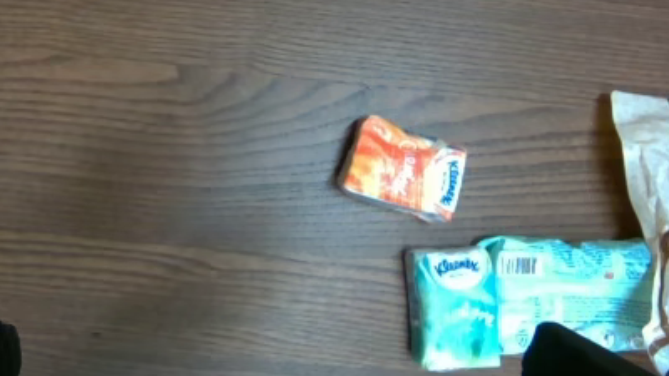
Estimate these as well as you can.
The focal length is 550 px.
Prompt: How far does pixel (589, 244) lie from the point of view of this shot?
(1) 387 mm (2) 802 mm
Response: 1

Prompt: how much behind pixel (223, 89) is pixel (653, 5)
(1) 59 mm (2) 197 mm (3) 358 mm (4) 108 mm
Response: 1

Prompt: Would pixel (531, 81) be farther from the viewpoint than pixel (71, 234)?
(1) No (2) Yes
Response: 2

Prompt: At what distance from the camera does pixel (5, 151) appear?
(1) 600 mm (2) 338 mm
Response: 2

Prompt: Not the pixel distance, the real one: how far is pixel (5, 151) from pixel (276, 375)?
(1) 236 mm (2) 466 mm (3) 1822 mm (4) 922 mm
Response: 1

Prompt: what depth is pixel (276, 375) at
(1) 369 mm (2) 212 mm (3) 642 mm
Response: 1

Prompt: Compute the norm of the vector from pixel (653, 5) to pixel (589, 244).
(1) 337 mm (2) 190 mm
Response: 2

